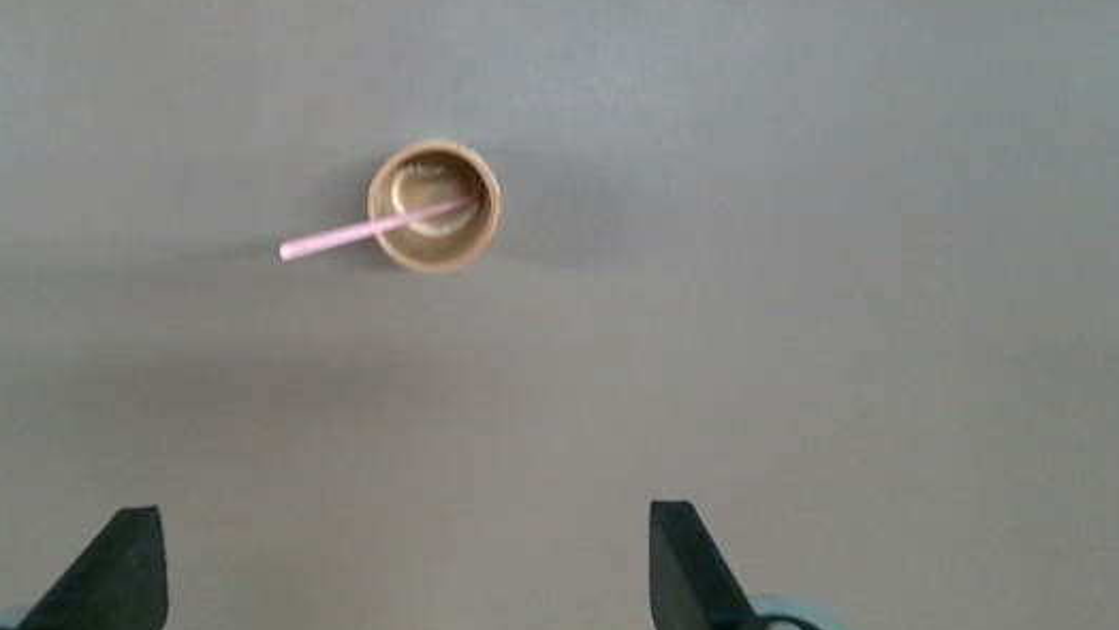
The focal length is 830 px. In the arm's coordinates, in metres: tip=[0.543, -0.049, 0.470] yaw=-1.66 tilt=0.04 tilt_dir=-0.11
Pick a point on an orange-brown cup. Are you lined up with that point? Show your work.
Orange-brown cup: at (430, 171)
Where the gripper would land: (439, 267)
Error right in the image ≈ -0.006 m
Error up in the image ≈ 0.061 m
Image right, in the arm's axes = (cos(yaw), sin(yaw)) = (cos(-1.66), sin(-1.66)) = (-0.089, -0.996)
Image up, in the arm's axes = (-sin(yaw), cos(yaw)) = (0.996, -0.089)
Move = error right × image right + error up × image up = -0.006 × (-0.089, -0.996) + 0.061 × (0.996, -0.089) = (0.061, 0.001) m
Goal = tip + move = (0.543, -0.049) + (0.061, 0.001) = (0.604, -0.048) m
Distance to move = √(0.061² + 0.001²) = 0.061 m
Lined up (within 0.02 m)? 0.061 ≥ 0.02, so no
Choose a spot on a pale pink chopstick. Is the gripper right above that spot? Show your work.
Pale pink chopstick: at (321, 235)
Where the gripper would land: (439, 267)
Error right in the image ≈ -0.083 m
Error up in the image ≈ 0.018 m
Image right, in the arm's axes = (cos(yaw), sin(yaw)) = (cos(-1.66), sin(-1.66)) = (-0.089, -0.996)
Image up, in the arm's axes = (-sin(yaw), cos(yaw)) = (0.996, -0.089)
Move = error right × image right + error up × image up = -0.083 × (-0.089, -0.996) + 0.018 × (0.996, -0.089) = (0.025, 0.081) m
Goal = tip + move = (0.543, -0.049) + (0.025, 0.081) = (0.568, 0.032) m
Distance to move = √(0.025² + 0.081²) = 0.085 m
Lined up (within 0.02 m)? 0.085 ≥ 0.02, so no
